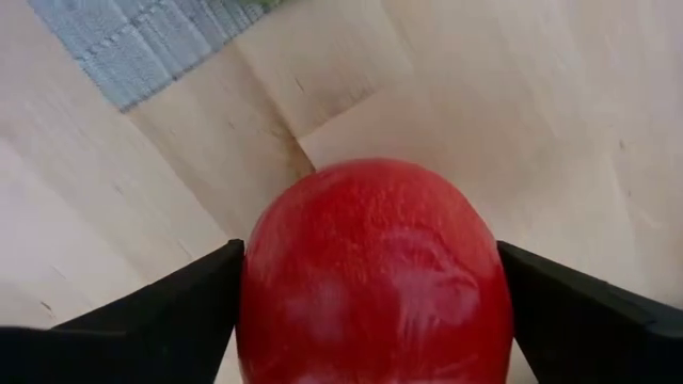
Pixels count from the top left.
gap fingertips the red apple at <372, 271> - 1.4 inches
